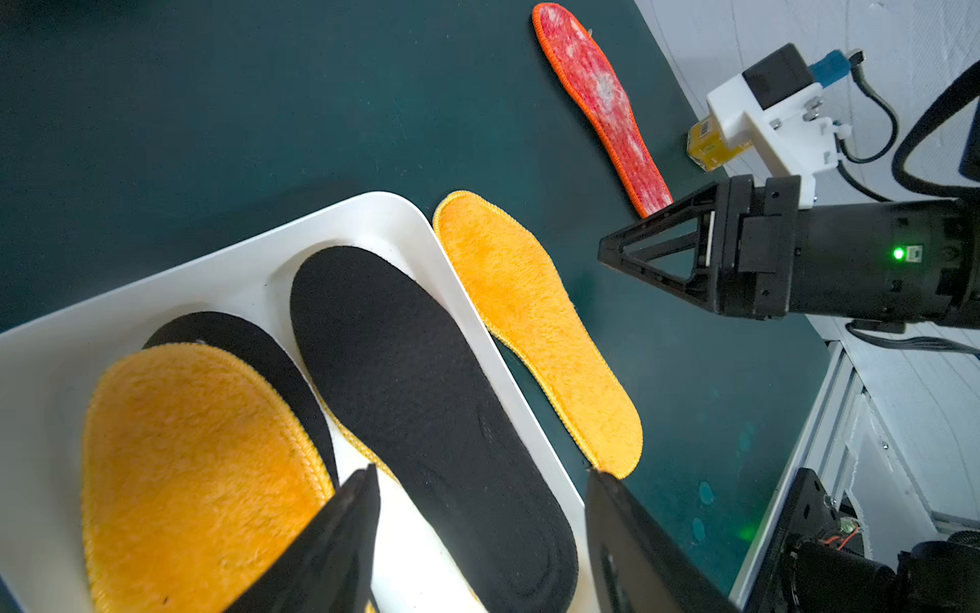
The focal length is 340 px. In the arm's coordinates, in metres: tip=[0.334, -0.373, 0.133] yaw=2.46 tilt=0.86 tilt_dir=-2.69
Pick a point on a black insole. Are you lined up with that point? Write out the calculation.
Black insole: at (249, 336)
Going straight down, the gripper lands at: (405, 452)
Gap right in the picture ≈ -0.076 m
Gap up in the picture ≈ 0.051 m
Picture right, in the arm's axes = (cos(yaw), sin(yaw)) = (cos(2.46), sin(2.46)) = (-0.777, 0.630)
Picture up, in the arm's axes = (-sin(yaw), cos(yaw)) = (-0.630, -0.777)
Move = gap right × picture right + gap up × picture up = -0.076 × (-0.777, 0.630) + 0.051 × (-0.630, -0.777) = (0.027, -0.088) m
Goal = tip + move = (0.334, -0.373) + (0.027, -0.088) = (0.361, -0.461) m
Length of the move = √(0.027² + (-0.088)²) = 0.092 m
Lined up (within 0.02 m)? 0.092 ≥ 0.02, so no
